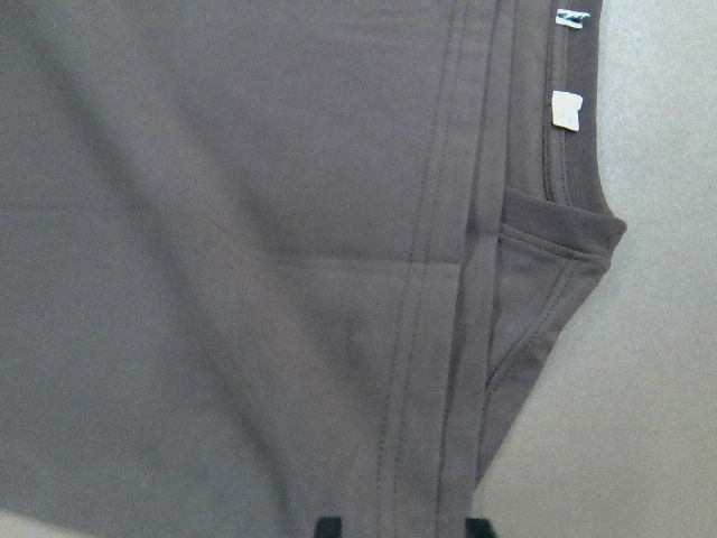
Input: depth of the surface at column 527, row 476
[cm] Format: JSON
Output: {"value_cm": 18.5}
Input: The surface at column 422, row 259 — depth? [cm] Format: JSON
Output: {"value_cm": 21.2}
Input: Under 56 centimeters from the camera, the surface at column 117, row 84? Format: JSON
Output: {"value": true}
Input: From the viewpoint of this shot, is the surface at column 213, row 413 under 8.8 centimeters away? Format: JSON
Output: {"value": false}
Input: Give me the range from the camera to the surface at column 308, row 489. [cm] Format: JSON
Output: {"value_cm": 17.9}
